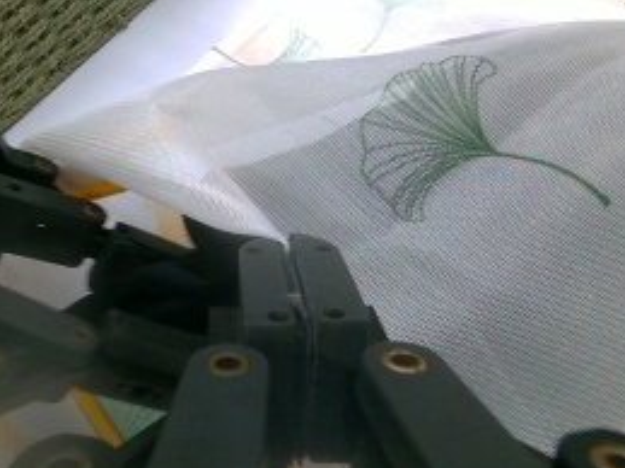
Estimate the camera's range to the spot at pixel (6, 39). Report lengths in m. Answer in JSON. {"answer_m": 0.260}
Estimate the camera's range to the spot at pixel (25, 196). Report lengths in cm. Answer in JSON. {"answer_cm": 13.9}
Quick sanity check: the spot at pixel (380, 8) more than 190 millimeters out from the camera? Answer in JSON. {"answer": true}
